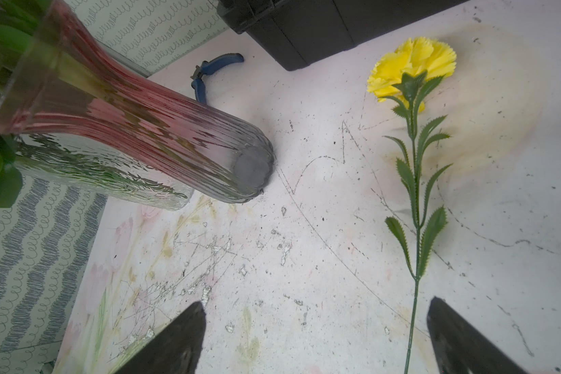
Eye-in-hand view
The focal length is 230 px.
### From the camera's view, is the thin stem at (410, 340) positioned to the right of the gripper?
yep

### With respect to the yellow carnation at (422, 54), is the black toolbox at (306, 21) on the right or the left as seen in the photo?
left

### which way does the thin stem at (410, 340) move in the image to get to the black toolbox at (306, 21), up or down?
up

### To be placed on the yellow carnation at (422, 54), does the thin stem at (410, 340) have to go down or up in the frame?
up

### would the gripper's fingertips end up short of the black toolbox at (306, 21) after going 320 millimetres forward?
nope

